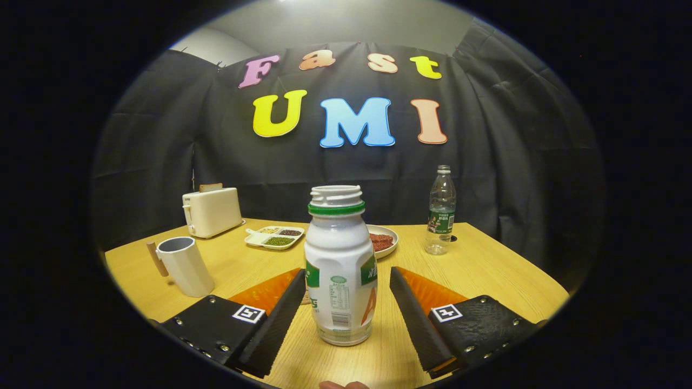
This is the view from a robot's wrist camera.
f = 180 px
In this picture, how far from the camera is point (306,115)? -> That's 788 mm.
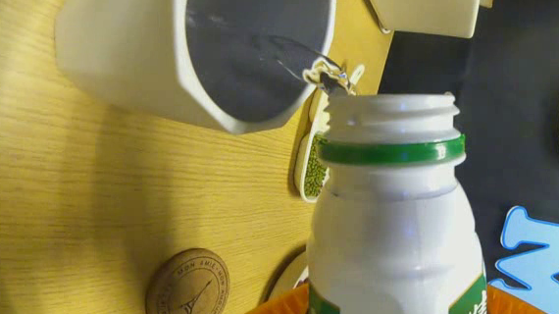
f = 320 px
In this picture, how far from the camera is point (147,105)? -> That's 120 mm.
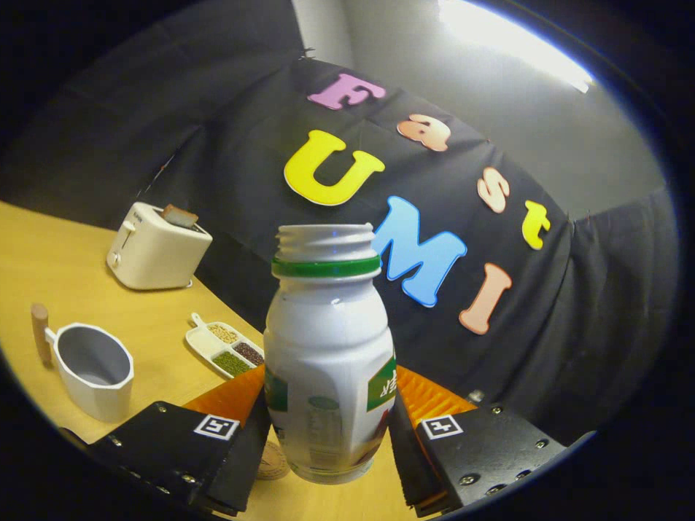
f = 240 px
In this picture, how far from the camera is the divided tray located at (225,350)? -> That's 387 mm.
